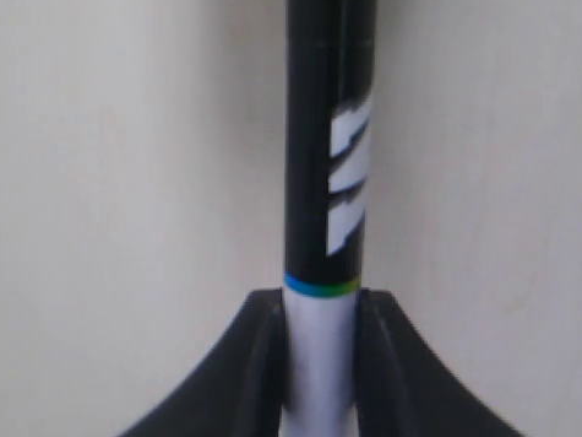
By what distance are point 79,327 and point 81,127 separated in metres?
0.077

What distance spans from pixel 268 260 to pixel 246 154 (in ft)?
0.103

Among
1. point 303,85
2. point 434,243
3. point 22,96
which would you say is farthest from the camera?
point 22,96

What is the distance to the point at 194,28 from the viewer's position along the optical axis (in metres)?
0.160

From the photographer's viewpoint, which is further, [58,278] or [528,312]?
[58,278]

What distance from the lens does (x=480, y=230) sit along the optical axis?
139mm

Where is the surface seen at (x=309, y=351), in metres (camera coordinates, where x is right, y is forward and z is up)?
(0.003, 0.101, -0.022)

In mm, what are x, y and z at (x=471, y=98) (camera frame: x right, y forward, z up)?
(39, 129, 26)

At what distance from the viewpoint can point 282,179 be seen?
162mm

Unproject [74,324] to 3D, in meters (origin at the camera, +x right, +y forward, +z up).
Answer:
(-0.079, 0.229, -0.038)

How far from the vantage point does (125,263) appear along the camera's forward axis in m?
0.204

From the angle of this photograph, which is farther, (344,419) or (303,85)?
(344,419)

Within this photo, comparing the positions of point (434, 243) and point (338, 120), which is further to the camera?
point (434, 243)

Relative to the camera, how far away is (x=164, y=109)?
174 millimetres

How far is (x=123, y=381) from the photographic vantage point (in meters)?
0.226

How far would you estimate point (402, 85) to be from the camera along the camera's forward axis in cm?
13.6

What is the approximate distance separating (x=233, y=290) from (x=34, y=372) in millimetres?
115

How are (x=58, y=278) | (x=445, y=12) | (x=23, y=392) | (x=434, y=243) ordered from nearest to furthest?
(x=445, y=12)
(x=434, y=243)
(x=58, y=278)
(x=23, y=392)

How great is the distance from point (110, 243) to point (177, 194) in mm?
37

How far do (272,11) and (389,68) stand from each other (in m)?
0.033

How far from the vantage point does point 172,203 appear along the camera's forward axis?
0.185 metres

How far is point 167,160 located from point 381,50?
76mm

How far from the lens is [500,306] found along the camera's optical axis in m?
0.143
